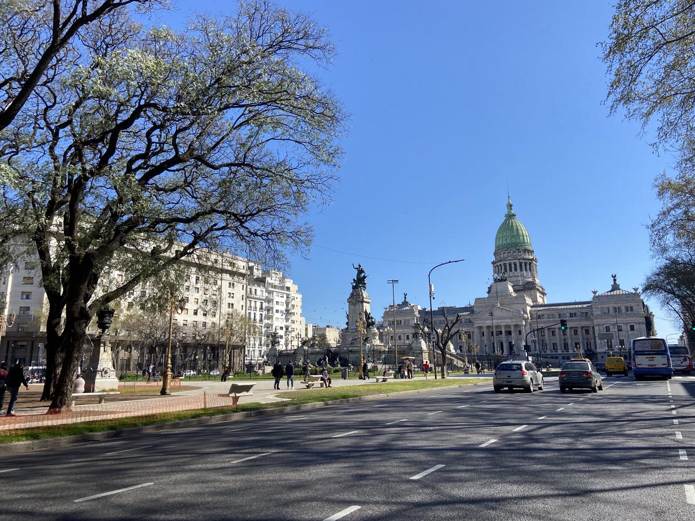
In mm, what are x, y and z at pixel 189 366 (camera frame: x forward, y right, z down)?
(69750, -23786, 16017)

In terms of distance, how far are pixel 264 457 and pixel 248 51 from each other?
12.7 m

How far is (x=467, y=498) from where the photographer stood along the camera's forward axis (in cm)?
567

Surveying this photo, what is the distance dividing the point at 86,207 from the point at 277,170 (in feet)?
29.0

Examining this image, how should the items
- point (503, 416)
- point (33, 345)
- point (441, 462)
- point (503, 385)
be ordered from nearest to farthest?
point (441, 462) → point (503, 416) → point (503, 385) → point (33, 345)

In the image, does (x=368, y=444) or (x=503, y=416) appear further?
(x=503, y=416)

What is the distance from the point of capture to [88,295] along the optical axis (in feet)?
60.3

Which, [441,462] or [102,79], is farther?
[102,79]

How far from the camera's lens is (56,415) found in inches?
598

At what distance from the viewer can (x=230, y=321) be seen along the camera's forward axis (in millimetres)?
61656

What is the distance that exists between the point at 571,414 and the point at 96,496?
13.1 meters

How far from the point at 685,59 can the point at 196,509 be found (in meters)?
17.3

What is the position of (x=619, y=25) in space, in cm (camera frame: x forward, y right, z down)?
(1312, 771, -667)

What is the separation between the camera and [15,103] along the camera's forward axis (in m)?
11.8

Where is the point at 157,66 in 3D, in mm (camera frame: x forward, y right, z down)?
(13883, -5690, -5829)

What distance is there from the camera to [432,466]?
7.34 m

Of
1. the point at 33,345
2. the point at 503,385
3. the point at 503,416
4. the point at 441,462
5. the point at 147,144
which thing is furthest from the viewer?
the point at 33,345

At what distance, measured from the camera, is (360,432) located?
11047 mm

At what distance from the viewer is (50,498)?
19.7ft

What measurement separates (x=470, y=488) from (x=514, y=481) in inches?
29.8

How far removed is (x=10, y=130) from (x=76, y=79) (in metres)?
4.44

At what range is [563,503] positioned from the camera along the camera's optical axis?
5.42 metres

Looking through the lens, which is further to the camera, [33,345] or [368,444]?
[33,345]
